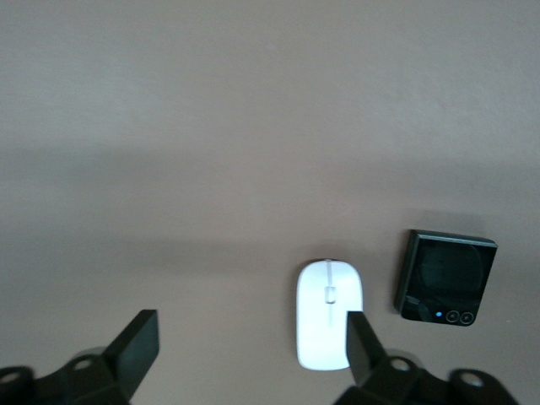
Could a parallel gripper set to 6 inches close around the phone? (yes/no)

Yes.

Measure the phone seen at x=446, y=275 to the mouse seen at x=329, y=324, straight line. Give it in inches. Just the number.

4.4

